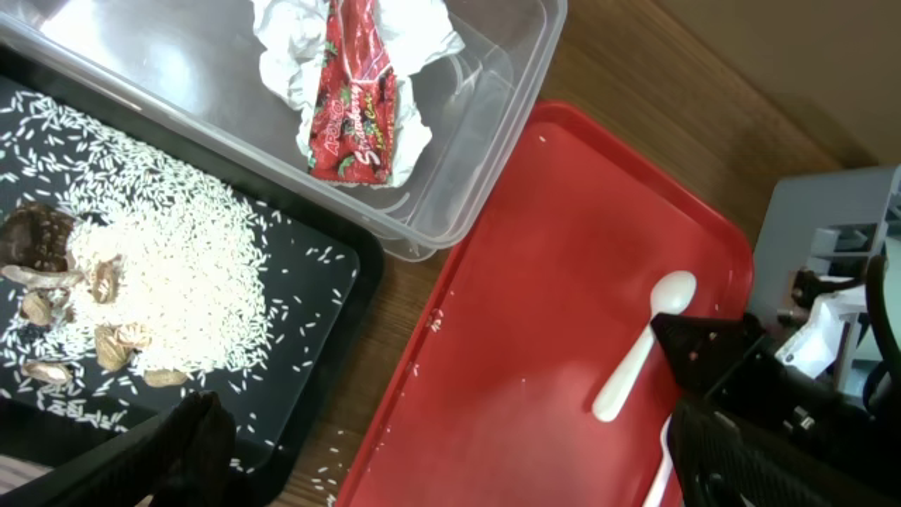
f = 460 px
What translation, sideways and vertical only, points the jaws at the black tray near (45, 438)? Tell me briefly. Answer: Just 9.3in to the left and 5.5in down.
need to line the fingers up with the white plastic spoon near (673, 289), which way, left or right? Tell me briefly. Answer: Right for the white plastic spoon near (673, 289).
Along the line the hand is pointing, how far ahead of the fingertips does the black tray lie? Tell me briefly. Answer: The black tray: 4.7in.
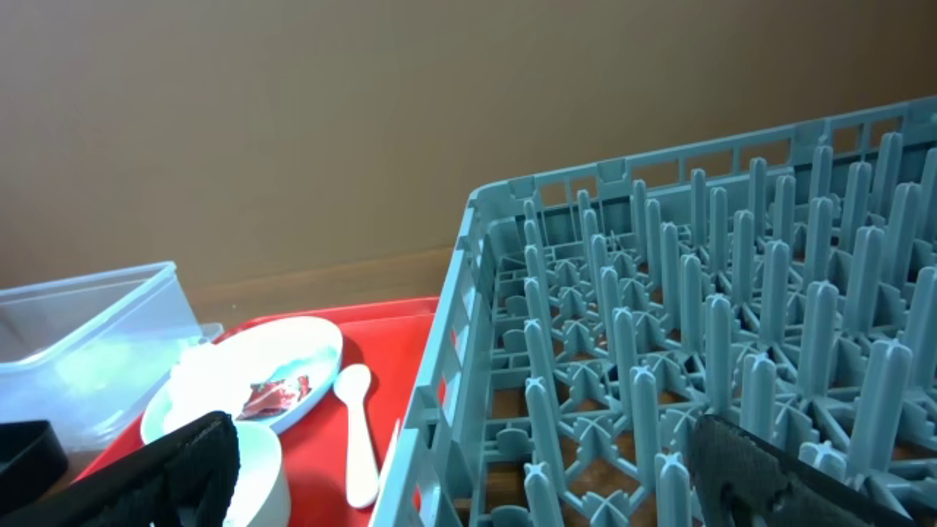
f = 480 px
need to line the fingers up with the plate near (297, 337), which way, left or right? Tell me briefly. Answer: Left for the plate near (297, 337).
Along the line the hand is pointing, how far ahead of the fingertips does the plate near (297, 337) lie? Tell me briefly. Answer: The plate near (297, 337): 13.5in.
